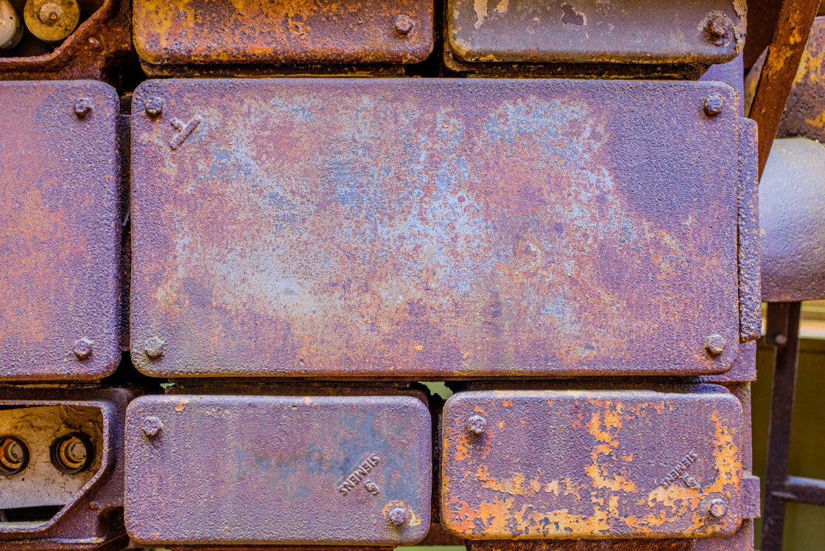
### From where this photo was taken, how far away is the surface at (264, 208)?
about 22.5in

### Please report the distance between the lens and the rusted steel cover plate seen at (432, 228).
about 22.4in

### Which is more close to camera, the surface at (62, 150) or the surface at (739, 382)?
the surface at (62, 150)

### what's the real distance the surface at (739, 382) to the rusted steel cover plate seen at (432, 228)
about 14.5in

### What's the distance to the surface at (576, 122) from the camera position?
about 22.7in

